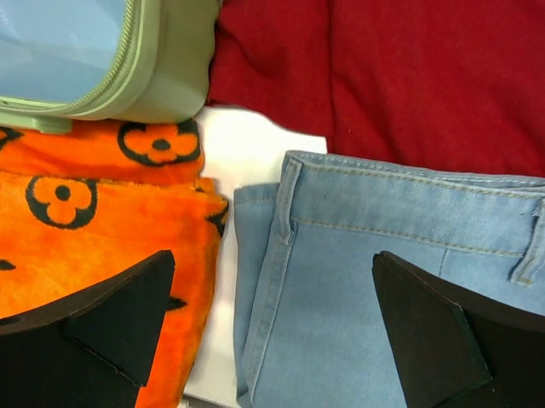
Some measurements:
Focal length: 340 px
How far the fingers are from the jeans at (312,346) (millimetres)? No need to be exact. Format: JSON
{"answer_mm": 128}
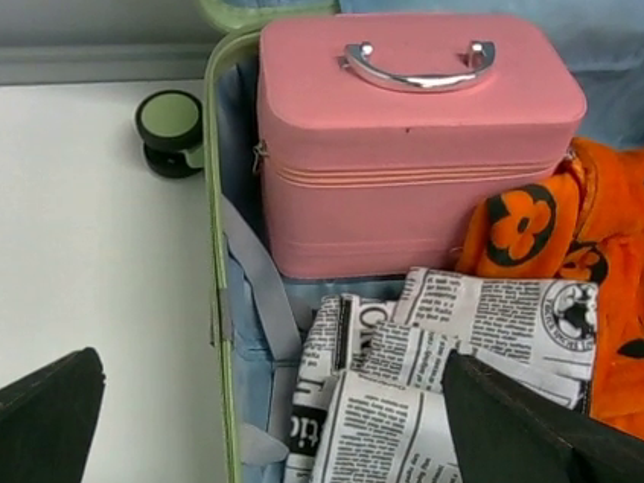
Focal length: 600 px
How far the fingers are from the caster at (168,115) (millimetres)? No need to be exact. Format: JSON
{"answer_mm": 369}
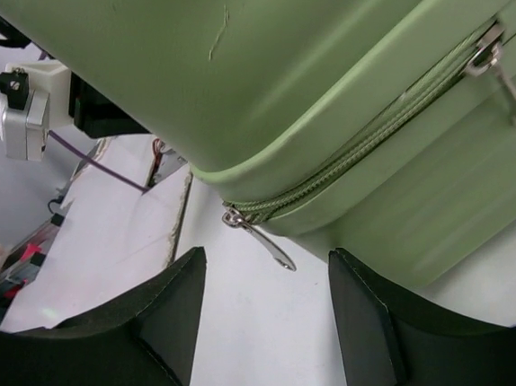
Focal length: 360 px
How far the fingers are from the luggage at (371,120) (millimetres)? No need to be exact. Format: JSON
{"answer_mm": 70}
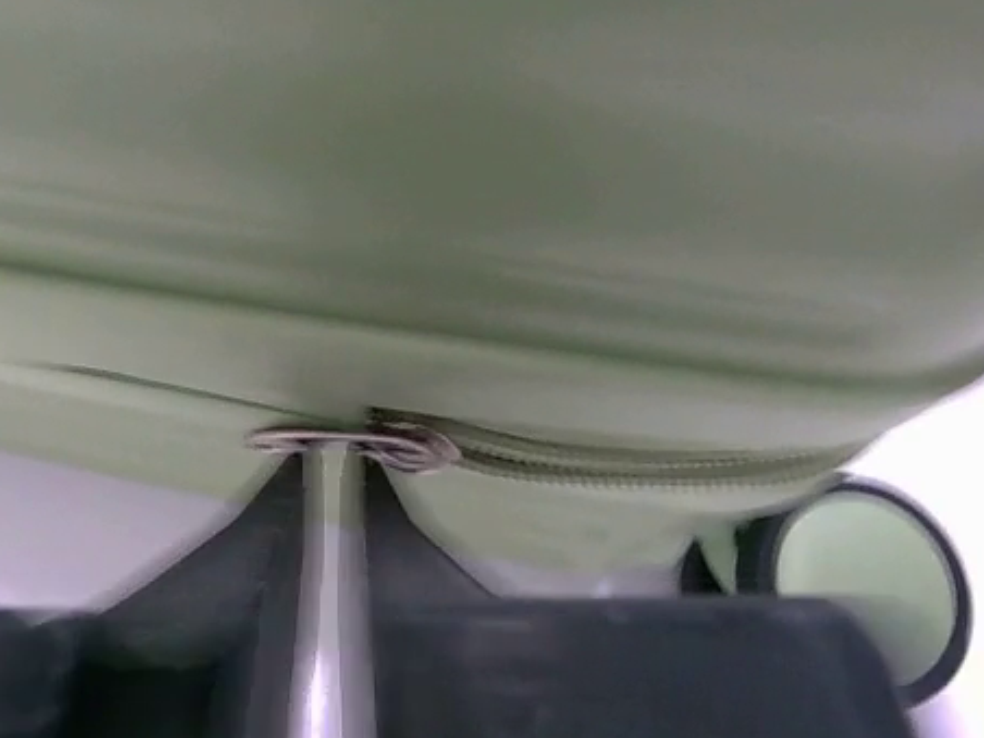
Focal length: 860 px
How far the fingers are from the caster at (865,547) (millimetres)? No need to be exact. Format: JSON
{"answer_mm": 149}
